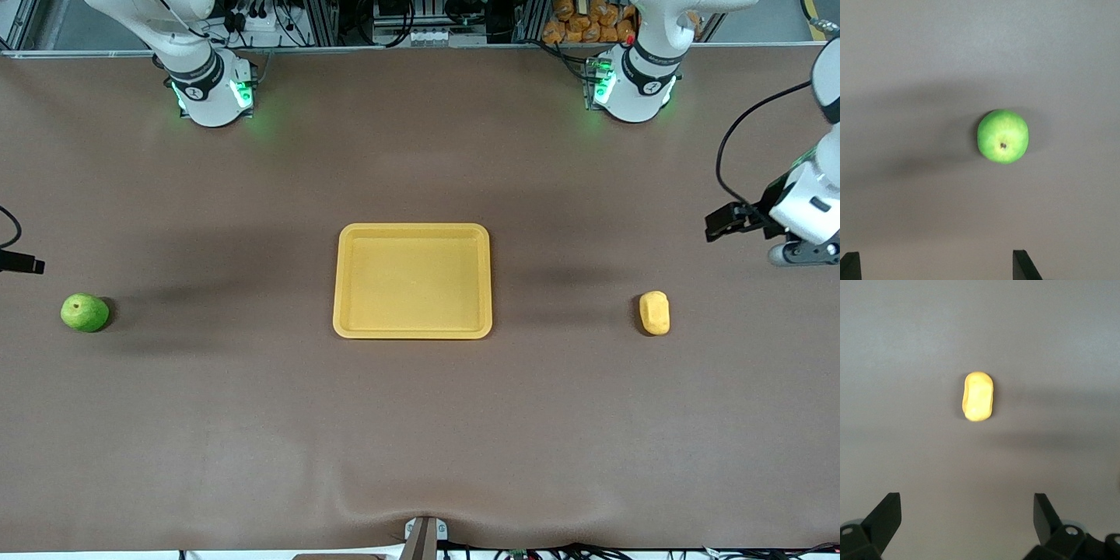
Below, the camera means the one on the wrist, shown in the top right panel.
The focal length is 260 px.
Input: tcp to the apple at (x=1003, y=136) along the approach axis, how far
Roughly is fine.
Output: 21 centimeters.
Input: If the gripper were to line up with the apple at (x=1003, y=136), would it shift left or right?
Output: Right.
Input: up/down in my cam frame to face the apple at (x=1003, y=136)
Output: Up.
